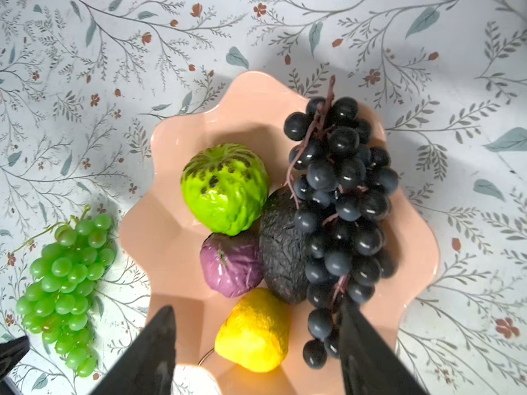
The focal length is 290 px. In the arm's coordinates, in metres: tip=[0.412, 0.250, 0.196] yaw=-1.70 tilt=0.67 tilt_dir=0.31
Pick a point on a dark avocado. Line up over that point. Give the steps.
Dark avocado: at (281, 238)
Spot straight below the gripper: (316, 257)
Offset right in the picture: about -0.027 m
Offset up in the picture: about 0.013 m
Picture right, in the arm's axes = (cos(yaw), sin(yaw)) = (cos(-1.70), sin(-1.70)) = (-0.129, -0.992)
Picture up, in the arm's axes = (-sin(yaw), cos(yaw)) = (0.992, -0.129)
Move = offset right * picture right + offset up * picture up = -0.027 * (-0.129, -0.992) + 0.013 * (0.992, -0.129) = (0.016, 0.025) m
Target = tip + move = (0.412, 0.250) + (0.016, 0.025) = (0.428, 0.275) m
Distance to move = sqrt(0.016^2 + 0.025^2) = 0.030 m
Already lined up (within 0.02 m)? 0.030 >= 0.02, so no
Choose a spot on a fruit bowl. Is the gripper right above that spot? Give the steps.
Fruit bowl: at (161, 231)
Spot straight below the gripper: (316, 257)
Offset right in the picture: about -0.148 m
Offset up in the picture: about 0.011 m
Picture right, in the arm's axes = (cos(yaw), sin(yaw)) = (cos(-1.70), sin(-1.70)) = (-0.129, -0.992)
Picture up, in the arm's axes = (-sin(yaw), cos(yaw)) = (0.992, -0.129)
Move = offset right * picture right + offset up * picture up = -0.148 * (-0.129, -0.992) + 0.011 * (0.992, -0.129) = (0.030, 0.145) m
Target = tip + move = (0.412, 0.250) + (0.030, 0.145) = (0.442, 0.395) m
Distance to move = sqrt(0.030^2 + 0.145^2) = 0.148 m
Lined up (within 0.02 m)? 0.148 >= 0.02, so no
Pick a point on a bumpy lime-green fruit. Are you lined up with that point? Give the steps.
Bumpy lime-green fruit: at (224, 181)
Spot straight below the gripper: (316, 257)
Offset right in the picture: about -0.066 m
Offset up in the picture: about 0.052 m
Picture right, in the arm's axes = (cos(yaw), sin(yaw)) = (cos(-1.70), sin(-1.70)) = (-0.129, -0.992)
Picture up, in the arm's axes = (-sin(yaw), cos(yaw)) = (0.992, -0.129)
Move = offset right * picture right + offset up * picture up = -0.066 * (-0.129, -0.992) + 0.052 * (0.992, -0.129) = (0.060, 0.059) m
Target = tip + move = (0.412, 0.250) + (0.060, 0.059) = (0.472, 0.309) m
Distance to move = sqrt(0.060^2 + 0.059^2) = 0.084 m
Lined up (within 0.02 m)? 0.084 >= 0.02, so no
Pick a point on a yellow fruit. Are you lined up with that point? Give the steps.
Yellow fruit: at (253, 337)
Spot straight below the gripper: (316, 257)
Offset right in the picture: about -0.046 m
Offset up in the picture: about -0.054 m
Picture right, in the arm's axes = (cos(yaw), sin(yaw)) = (cos(-1.70), sin(-1.70)) = (-0.129, -0.992)
Picture up, in the arm's axes = (-sin(yaw), cos(yaw)) = (0.992, -0.129)
Move = offset right * picture right + offset up * picture up = -0.046 * (-0.129, -0.992) + (-0.054) * (0.992, -0.129) = (-0.048, 0.053) m
Target = tip + move = (0.412, 0.250) + (-0.048, 0.053) = (0.364, 0.303) m
Distance to move = sqrt((-0.048)^2 + 0.053^2) = 0.072 m
Lined up (within 0.02 m)? 0.072 >= 0.02, so no
